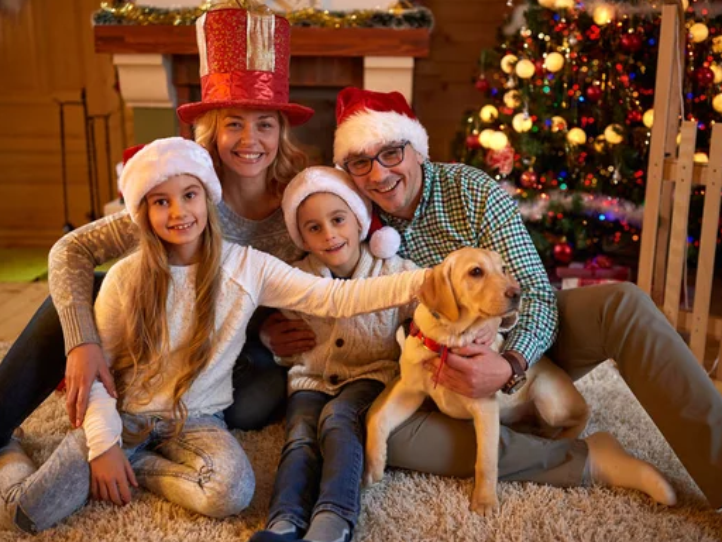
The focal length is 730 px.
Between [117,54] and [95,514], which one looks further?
[117,54]

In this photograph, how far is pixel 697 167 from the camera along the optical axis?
2.42 metres

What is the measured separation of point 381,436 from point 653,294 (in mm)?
1485

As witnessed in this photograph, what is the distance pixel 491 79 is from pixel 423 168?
2.32 metres

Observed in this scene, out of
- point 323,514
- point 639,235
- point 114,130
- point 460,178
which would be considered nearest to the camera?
point 323,514

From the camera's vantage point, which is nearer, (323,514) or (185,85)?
(323,514)

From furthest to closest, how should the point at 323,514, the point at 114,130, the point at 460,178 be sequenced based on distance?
1. the point at 114,130
2. the point at 460,178
3. the point at 323,514

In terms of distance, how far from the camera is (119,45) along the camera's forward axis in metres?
3.44

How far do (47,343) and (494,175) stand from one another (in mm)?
2232

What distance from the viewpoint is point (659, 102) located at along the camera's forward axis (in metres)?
2.42

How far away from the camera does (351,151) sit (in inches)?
72.3

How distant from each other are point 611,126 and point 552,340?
177 cm

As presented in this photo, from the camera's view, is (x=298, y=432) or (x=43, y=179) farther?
(x=43, y=179)

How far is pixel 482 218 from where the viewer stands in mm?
1819

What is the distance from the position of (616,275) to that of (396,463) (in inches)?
73.9

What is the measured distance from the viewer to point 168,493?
1.60 metres

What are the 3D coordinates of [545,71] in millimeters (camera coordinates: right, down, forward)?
(820, -889, 3240)

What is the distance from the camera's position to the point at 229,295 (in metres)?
1.67

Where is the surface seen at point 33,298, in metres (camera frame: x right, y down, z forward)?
(-1.49, 0.12, 3.36)

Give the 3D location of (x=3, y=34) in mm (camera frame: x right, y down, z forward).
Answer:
(-2071, -1369, 4282)

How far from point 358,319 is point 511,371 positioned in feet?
1.36

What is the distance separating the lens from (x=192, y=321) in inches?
65.1

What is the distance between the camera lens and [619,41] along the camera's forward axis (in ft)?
10.5
